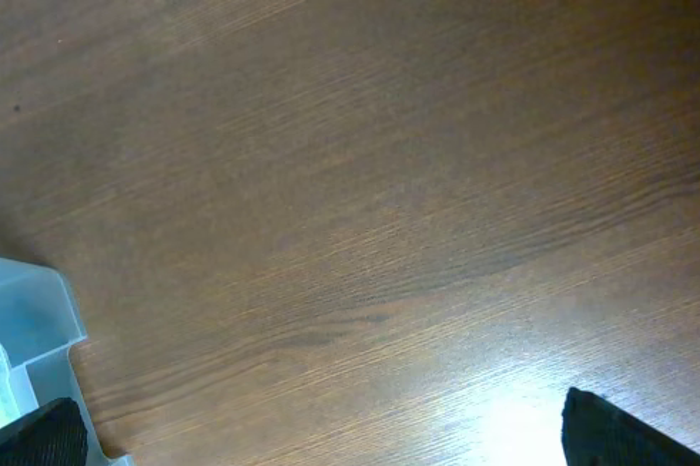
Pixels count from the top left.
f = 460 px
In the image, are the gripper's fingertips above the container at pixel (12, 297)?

no

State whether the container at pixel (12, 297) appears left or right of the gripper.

left

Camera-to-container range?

297 millimeters

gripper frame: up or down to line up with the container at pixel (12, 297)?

down

